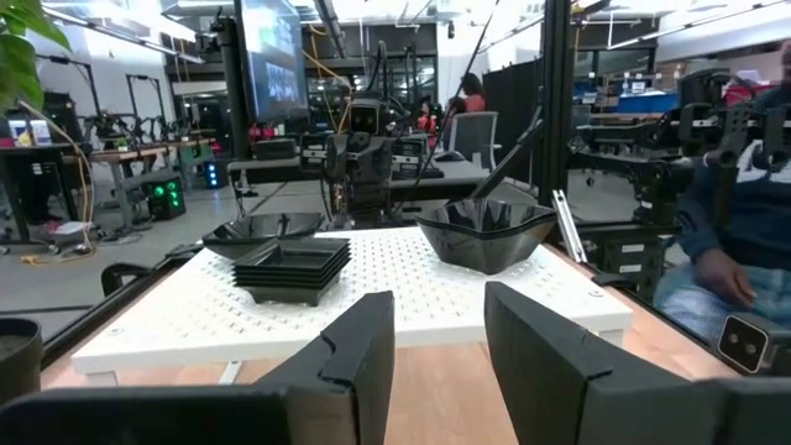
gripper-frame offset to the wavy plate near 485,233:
Right 5.1 cm, down 4.7 cm, forward 17.2 cm
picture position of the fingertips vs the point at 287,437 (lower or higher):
Higher
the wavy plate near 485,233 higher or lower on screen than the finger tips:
Higher
